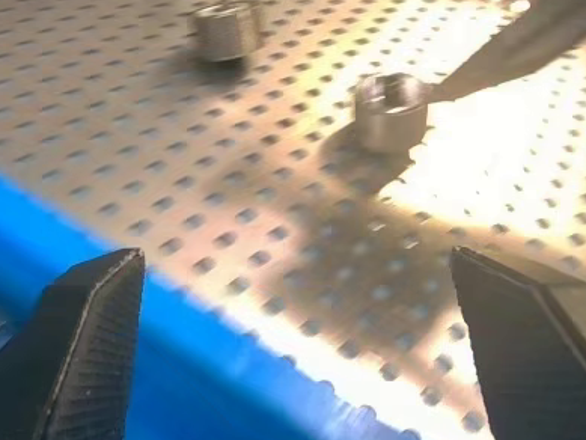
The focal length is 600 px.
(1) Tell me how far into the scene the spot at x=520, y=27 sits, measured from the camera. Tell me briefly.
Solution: About 0.204 m.
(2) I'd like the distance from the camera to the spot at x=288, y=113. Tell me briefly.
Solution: About 0.281 m from the camera.
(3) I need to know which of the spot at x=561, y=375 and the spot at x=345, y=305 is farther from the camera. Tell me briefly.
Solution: I'd go with the spot at x=345, y=305.
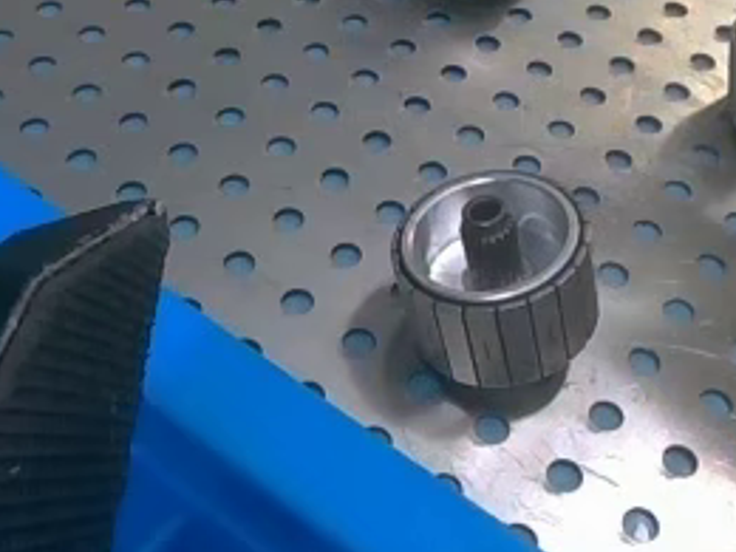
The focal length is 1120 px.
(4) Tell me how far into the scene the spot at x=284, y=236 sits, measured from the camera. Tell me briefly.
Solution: About 0.228 m.
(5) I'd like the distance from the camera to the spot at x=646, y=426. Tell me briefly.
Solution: About 0.204 m from the camera.
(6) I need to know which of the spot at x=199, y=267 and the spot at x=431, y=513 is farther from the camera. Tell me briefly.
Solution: I'd go with the spot at x=199, y=267.
